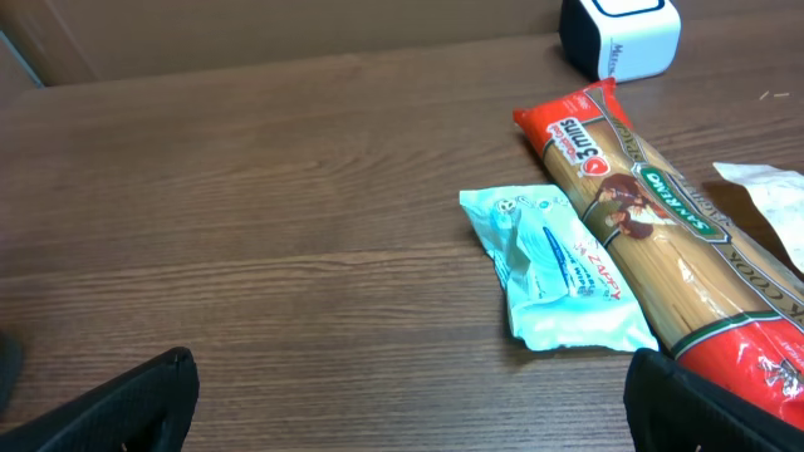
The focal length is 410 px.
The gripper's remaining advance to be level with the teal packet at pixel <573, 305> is 120 millimeters.
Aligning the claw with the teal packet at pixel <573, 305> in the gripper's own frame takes 98 millimeters right and 71 millimeters down.
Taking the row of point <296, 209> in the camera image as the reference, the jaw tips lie below it.
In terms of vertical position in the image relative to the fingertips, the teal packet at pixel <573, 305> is further up.
